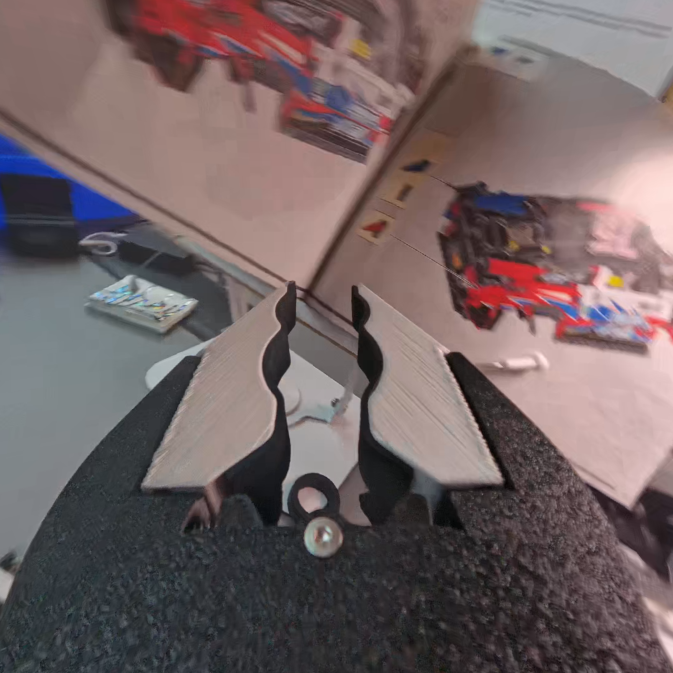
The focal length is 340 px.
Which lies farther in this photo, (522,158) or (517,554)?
(522,158)

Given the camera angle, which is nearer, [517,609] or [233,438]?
[517,609]

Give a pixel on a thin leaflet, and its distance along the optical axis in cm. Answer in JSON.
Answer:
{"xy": [143, 301], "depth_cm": 42.1}

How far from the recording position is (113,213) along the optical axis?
59.0cm

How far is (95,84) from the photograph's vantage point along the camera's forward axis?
0.320 ft

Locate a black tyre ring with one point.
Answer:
(314, 499)

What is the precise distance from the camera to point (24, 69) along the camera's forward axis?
88mm

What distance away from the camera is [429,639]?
4.4 centimetres

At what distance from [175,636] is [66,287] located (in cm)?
49.8

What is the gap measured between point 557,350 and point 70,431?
36.3cm

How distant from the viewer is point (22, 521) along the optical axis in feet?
0.731

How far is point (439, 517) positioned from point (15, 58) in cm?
15.5

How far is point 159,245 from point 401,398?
54.6 centimetres

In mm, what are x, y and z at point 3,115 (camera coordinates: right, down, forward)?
(-97, -65, 93)

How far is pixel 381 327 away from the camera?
106 mm

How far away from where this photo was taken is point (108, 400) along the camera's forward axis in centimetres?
31.1

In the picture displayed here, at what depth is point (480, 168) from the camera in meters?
0.189

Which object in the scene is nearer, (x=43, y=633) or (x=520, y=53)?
(x=43, y=633)

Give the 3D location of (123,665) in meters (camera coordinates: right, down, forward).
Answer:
(-0.025, 0.039, 0.041)
